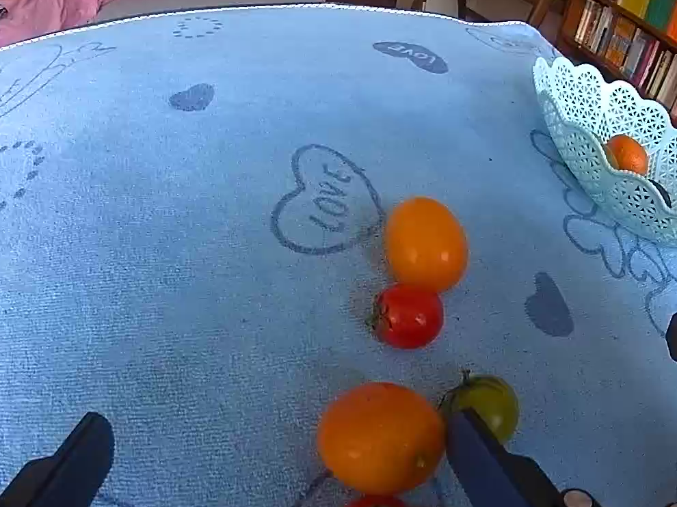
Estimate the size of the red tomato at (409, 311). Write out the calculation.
Physical span: about 2.5 cm
Edges: (405, 349), (412, 285)
Apparent span = sqrt((412 - 405)^2 + (349 - 285)^2) = 64 px
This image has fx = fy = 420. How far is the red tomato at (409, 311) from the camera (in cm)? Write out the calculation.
Depth = focal length * physical span / apparent span = 420 * 2.5 / 64 = 16.4 cm
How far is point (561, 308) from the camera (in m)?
0.180
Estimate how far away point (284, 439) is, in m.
0.141
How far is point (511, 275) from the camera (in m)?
0.190
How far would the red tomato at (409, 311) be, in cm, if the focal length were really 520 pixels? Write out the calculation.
Depth = focal length * physical span / apparent span = 520 * 2.5 / 64 = 20.3 cm
